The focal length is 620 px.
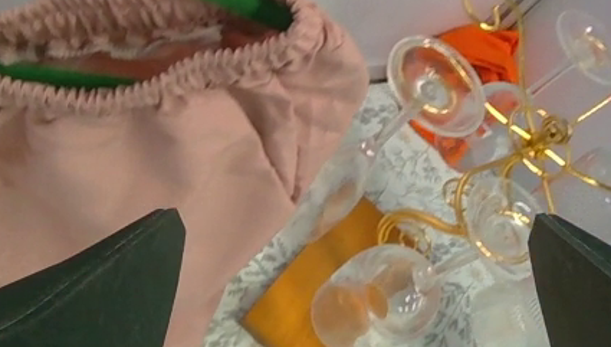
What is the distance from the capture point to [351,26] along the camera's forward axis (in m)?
0.764

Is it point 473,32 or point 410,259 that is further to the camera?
point 473,32

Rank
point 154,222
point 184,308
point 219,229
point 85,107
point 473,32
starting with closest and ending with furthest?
point 154,222, point 85,107, point 219,229, point 184,308, point 473,32

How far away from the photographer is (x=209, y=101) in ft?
0.863

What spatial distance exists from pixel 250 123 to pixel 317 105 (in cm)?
3.3

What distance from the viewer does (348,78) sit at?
0.924 feet

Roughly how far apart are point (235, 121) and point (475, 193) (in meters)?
0.143

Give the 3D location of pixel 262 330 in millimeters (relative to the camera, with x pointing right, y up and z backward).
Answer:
(-39, -147, -596)

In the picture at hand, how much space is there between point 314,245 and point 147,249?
1.770 feet

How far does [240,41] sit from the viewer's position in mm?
260

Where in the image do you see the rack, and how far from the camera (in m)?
(531, 151), 0.416 m

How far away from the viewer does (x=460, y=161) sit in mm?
851

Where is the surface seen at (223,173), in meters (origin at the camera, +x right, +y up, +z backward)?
(-0.039, 0.000, -0.310)

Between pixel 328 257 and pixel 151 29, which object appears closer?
pixel 151 29

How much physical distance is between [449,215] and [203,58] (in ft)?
2.057

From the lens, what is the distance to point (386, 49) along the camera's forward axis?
85.7 centimetres

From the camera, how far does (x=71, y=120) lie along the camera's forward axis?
10.15 inches

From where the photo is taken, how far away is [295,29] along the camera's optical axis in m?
0.223
